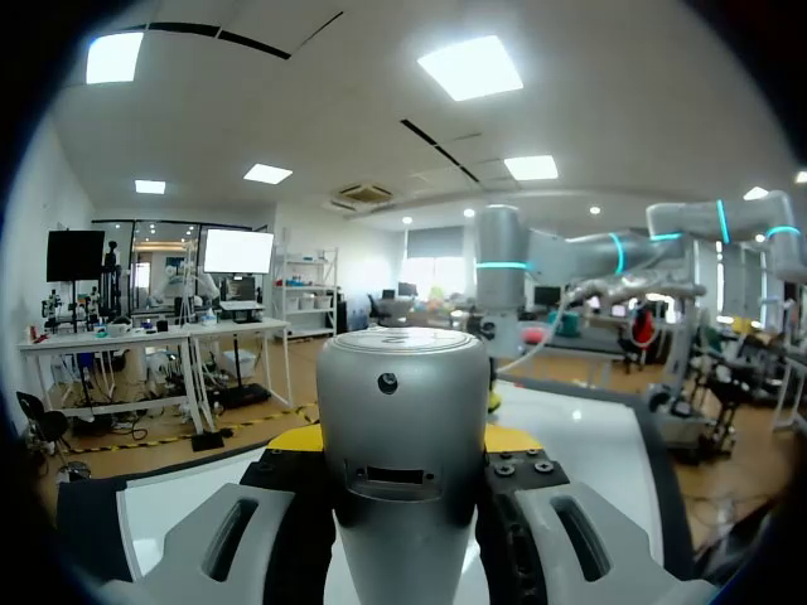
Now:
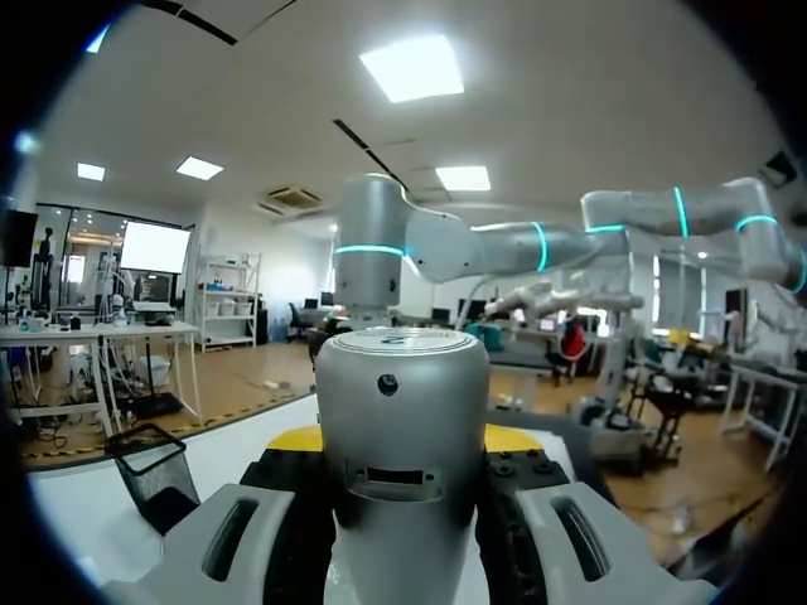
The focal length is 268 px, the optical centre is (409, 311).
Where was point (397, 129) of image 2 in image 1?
[463, 125]
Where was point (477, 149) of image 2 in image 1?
[542, 142]
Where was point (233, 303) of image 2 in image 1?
[313, 297]
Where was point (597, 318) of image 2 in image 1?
[665, 304]
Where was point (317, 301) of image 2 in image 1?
[394, 292]
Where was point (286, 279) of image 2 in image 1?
[363, 271]
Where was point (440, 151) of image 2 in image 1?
[507, 144]
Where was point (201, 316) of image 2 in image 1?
[281, 311]
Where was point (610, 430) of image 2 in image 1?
[674, 417]
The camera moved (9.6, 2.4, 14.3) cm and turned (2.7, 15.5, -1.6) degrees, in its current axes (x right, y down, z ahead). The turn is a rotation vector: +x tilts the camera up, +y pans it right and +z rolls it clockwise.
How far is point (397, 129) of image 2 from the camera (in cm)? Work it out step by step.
Same point in image 1: (463, 125)
Lens distortion: too large to triangulate
Depth ≈ 207.9 cm
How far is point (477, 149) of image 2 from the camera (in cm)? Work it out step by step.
Same point in image 1: (542, 142)
Lens distortion: too large to triangulate
Depth ≈ 229.8 cm
